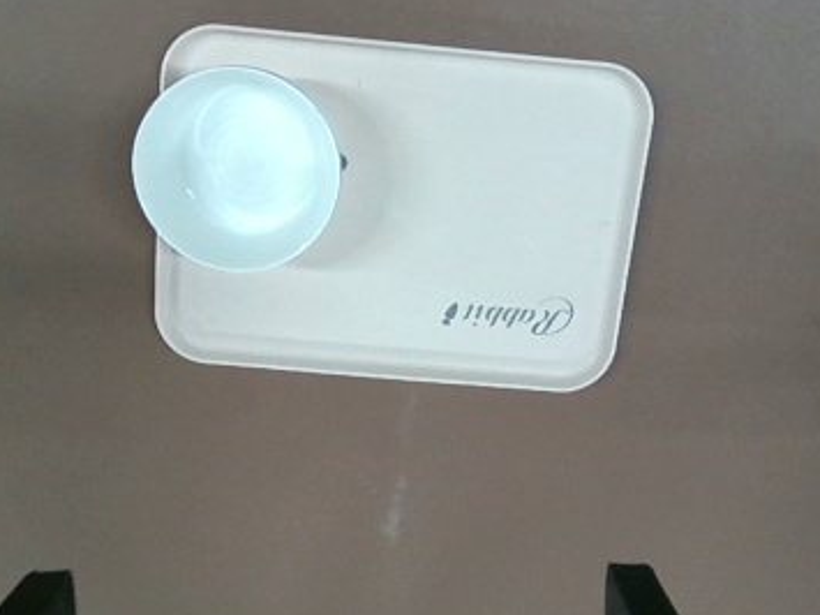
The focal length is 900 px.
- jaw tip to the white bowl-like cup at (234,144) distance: 0.42 metres
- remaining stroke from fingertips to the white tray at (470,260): 0.43 metres
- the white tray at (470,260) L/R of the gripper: right
